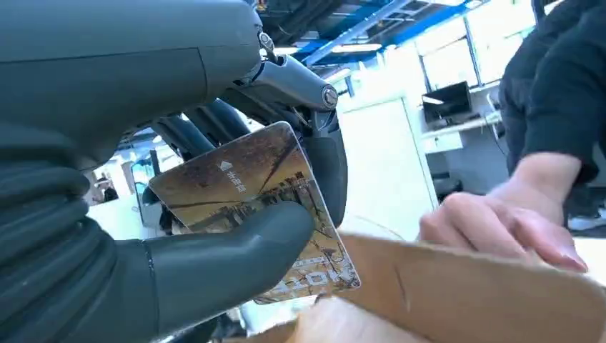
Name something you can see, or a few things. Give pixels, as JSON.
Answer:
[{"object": "card", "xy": [258, 207]}]

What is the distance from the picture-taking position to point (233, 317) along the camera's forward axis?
30.6 centimetres
